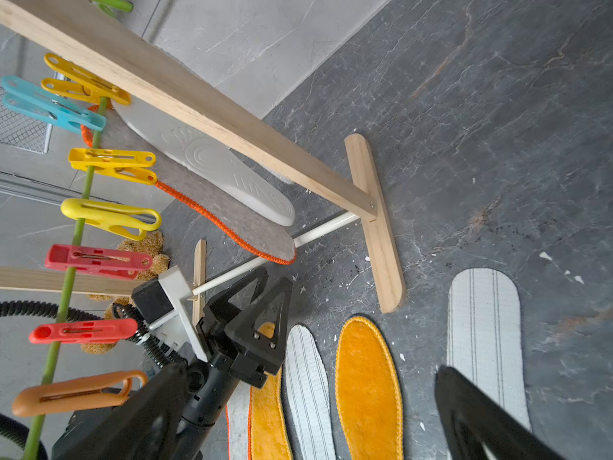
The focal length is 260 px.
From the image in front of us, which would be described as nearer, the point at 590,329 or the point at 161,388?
the point at 161,388

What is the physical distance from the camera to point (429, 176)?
0.934 feet

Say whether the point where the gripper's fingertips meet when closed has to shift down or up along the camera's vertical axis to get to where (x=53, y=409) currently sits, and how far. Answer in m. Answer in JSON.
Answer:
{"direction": "down", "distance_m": 0.027}

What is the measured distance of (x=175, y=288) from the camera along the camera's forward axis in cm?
24.9

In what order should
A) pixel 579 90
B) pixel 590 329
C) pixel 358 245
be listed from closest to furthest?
pixel 590 329 < pixel 579 90 < pixel 358 245

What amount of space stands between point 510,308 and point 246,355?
0.242 m

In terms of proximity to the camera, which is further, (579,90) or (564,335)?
(579,90)

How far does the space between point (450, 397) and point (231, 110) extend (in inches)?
7.11

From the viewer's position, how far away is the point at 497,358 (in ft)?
0.689

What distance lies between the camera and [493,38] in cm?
26.8

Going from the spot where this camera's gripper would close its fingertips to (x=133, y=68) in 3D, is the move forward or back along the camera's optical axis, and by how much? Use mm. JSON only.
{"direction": "forward", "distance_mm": 33}

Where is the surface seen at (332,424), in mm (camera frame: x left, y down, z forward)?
(-31, 214, 301)

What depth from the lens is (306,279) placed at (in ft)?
1.228

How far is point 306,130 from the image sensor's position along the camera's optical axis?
1.450ft

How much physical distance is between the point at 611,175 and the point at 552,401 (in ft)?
0.545

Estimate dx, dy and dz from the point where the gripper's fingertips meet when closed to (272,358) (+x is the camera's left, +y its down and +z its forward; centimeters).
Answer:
(3.8, 7.1, 16.7)

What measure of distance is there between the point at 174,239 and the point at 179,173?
54.3cm

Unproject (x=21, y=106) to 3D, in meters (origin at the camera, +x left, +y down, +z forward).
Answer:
(0.203, -0.082, 0.189)

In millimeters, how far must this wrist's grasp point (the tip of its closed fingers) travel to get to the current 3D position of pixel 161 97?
147

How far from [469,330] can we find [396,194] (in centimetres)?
15.3

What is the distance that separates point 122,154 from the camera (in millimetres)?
211

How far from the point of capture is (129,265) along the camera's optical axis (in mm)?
186

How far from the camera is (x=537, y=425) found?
0.189 metres

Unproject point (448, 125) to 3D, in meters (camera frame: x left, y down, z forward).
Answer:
(-0.158, -0.108, 0.281)

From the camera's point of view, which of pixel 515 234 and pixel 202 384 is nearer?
pixel 515 234

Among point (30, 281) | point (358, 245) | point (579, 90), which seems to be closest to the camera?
point (579, 90)
